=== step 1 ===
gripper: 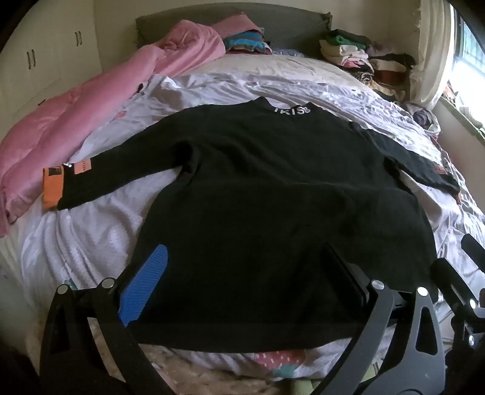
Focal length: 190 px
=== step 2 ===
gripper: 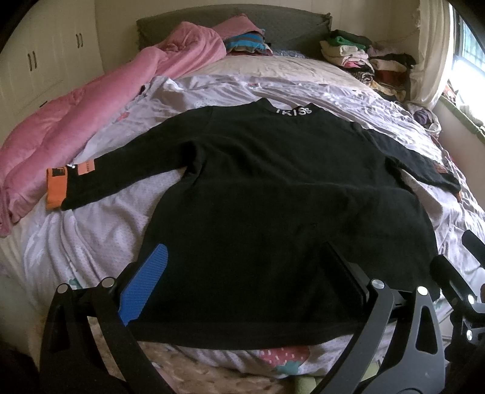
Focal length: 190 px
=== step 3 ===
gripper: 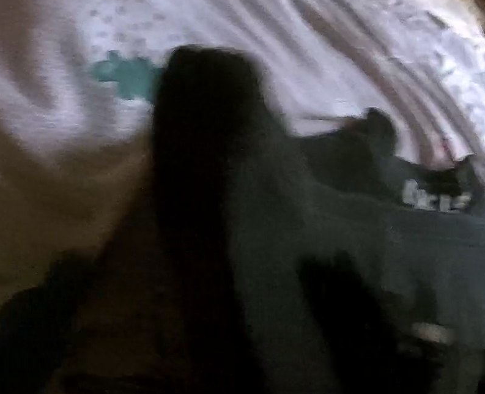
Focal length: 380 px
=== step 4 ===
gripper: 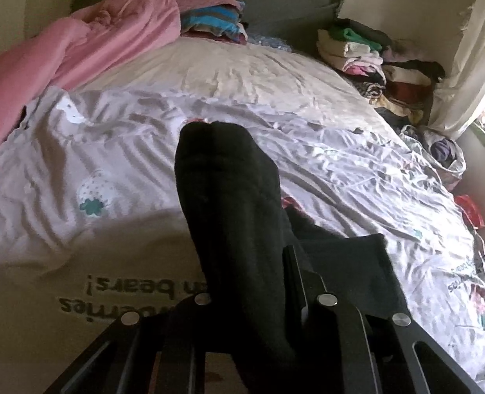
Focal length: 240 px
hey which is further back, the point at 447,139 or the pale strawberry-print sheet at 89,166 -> The point at 447,139
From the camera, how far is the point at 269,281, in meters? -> 0.085m
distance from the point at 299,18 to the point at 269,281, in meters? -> 1.977m
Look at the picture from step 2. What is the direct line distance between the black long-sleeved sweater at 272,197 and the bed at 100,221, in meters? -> 0.237m
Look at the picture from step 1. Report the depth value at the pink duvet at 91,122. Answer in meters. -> 0.360m
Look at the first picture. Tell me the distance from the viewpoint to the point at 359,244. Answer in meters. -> 0.181m
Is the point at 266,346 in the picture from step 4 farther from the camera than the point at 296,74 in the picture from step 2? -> No
